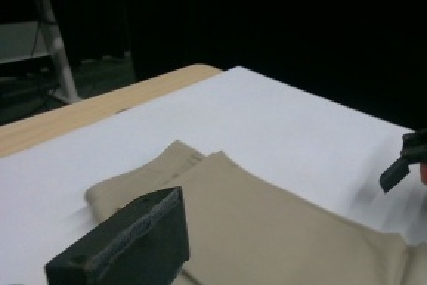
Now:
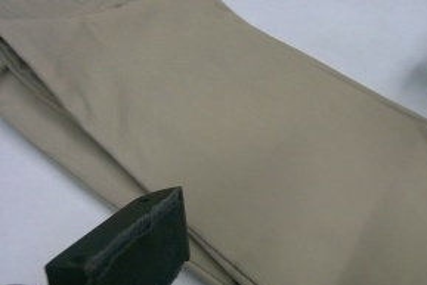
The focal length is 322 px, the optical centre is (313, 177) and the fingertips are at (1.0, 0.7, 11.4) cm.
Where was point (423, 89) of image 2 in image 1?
[364, 206]
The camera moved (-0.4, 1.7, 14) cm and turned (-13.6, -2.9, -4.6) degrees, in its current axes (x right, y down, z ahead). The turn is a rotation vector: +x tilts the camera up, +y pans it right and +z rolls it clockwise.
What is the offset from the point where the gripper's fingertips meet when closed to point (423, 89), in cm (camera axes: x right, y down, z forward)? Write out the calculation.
Match in image 1: (364, 206)
Lens distortion: small
Without the rotation = (364, 206) rotated by (13.6, 2.9, 4.6) degrees = (382, 134)
Shift in y = 134 - 89 = 45 px
Pixels from centre = 134 - 177 = -43 px
Depth = (focal length * move down - pixels from centre * move ahead) / shift = (322 * 1.7 - (-43) * 14) / 45 = (547.4 - (-602)) / 45 = 1149.4 / 45 = 25.5 cm
Right of the camera = (x - centre x) * depth / focal length = (423 - 313) * 25.5 / 322 = 8.7 cm
Down from the camera = (y - centre y) * depth / focal length = (89 - 177) * 25.5 / 322 = -7.0 cm
Offset = (right, down, depth) - fingertips = (8.7, -7.0, 25.5) - (1.0, 0.7, 11.4) = (7.7, -7.7, 14.1) cm
Between the fingers? no
